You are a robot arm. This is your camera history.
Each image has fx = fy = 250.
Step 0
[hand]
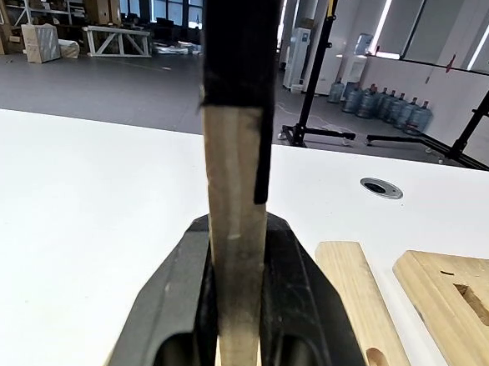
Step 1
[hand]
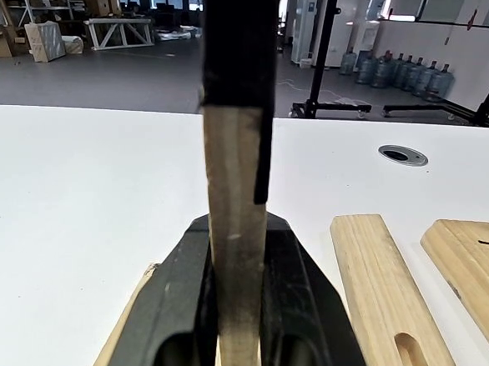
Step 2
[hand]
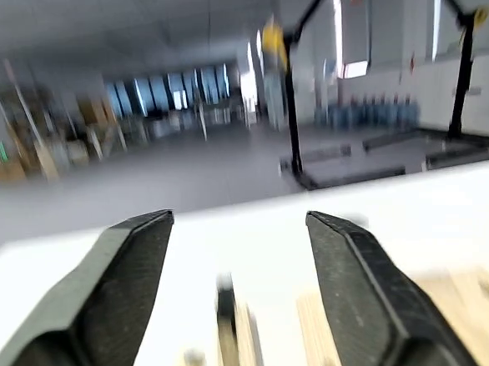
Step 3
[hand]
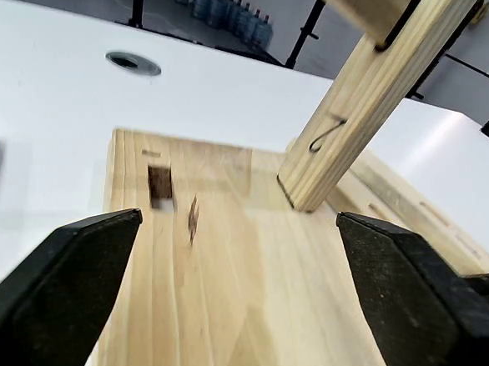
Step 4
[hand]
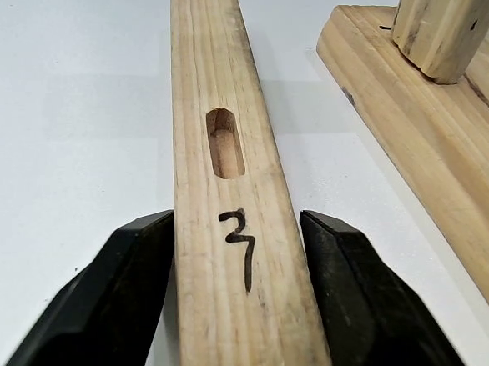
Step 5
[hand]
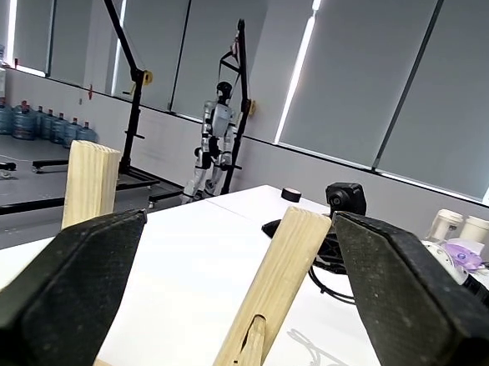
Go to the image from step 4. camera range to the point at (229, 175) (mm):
100
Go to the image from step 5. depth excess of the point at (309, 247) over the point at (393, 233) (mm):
93
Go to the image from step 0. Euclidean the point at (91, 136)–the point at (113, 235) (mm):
238
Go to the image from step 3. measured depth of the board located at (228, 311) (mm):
113
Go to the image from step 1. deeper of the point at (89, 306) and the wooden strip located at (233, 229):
point at (89, 306)
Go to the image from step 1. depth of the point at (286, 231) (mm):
74
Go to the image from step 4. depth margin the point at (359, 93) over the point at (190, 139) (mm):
59
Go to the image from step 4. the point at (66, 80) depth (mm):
149
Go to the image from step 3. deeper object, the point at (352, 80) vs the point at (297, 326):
point at (352, 80)
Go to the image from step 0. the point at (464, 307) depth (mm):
171
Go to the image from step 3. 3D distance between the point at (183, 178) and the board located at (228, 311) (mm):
88
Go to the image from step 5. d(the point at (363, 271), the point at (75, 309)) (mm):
76
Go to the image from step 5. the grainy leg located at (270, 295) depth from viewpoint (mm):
163
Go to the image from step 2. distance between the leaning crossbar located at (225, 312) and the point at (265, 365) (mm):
69
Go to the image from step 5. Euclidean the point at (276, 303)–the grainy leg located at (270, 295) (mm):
6
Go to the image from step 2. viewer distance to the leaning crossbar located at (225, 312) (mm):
286
